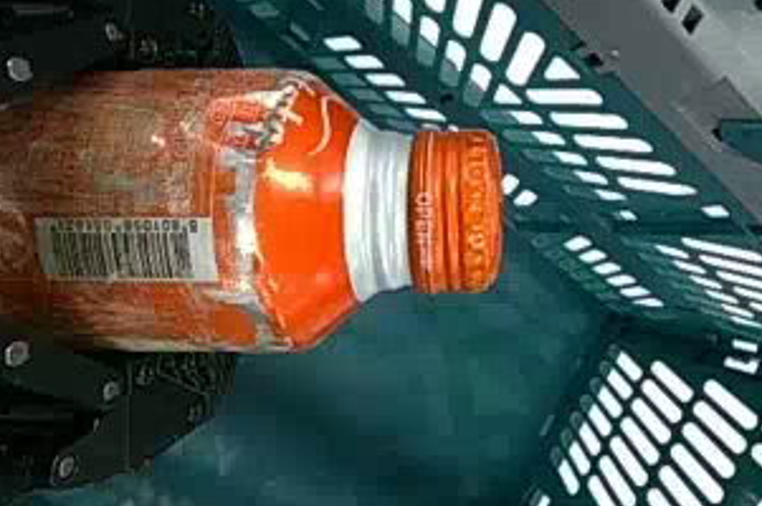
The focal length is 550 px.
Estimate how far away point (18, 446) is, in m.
0.110
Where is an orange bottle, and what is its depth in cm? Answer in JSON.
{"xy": [213, 211], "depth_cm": 11.2}
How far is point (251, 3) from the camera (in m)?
0.297
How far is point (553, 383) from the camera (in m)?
0.398
